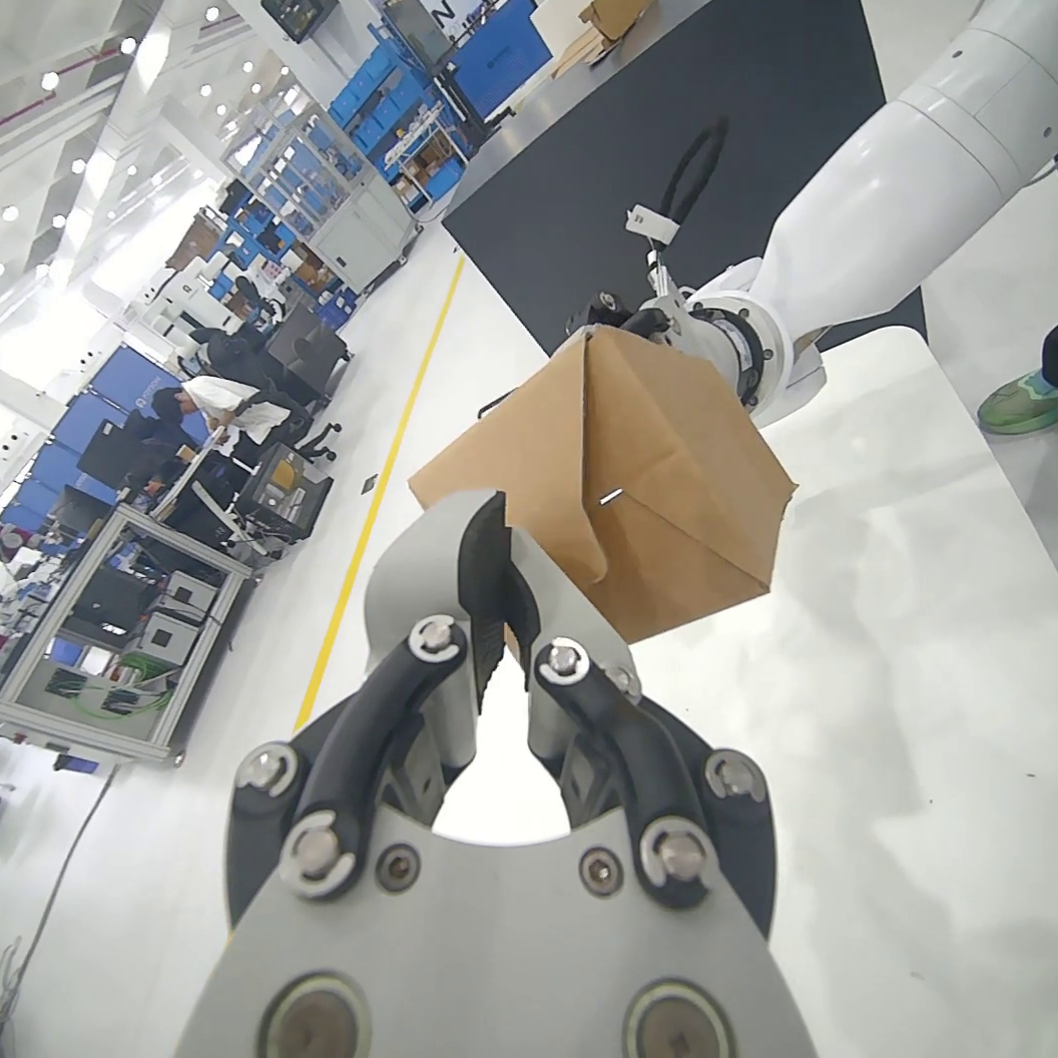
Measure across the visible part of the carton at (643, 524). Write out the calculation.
Physical size: about 8.4 cm
Opposite edges: (522, 384), (718, 611)
Size in the image = sqrt((718 - 522)^2 + (611 - 384)^2) = 300 px
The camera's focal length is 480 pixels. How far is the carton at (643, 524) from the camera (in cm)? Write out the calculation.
Distance from the camera = focal length * physical size / size in the image = 480 * 8.4 / 300 = 13.4 cm
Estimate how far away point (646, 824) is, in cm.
6.1
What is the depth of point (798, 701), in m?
0.347
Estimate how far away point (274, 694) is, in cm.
221.5
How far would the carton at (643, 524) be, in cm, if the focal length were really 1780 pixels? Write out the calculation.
Distance from the camera = focal length * physical size / size in the image = 1780 * 8.4 / 300 = 49.8 cm
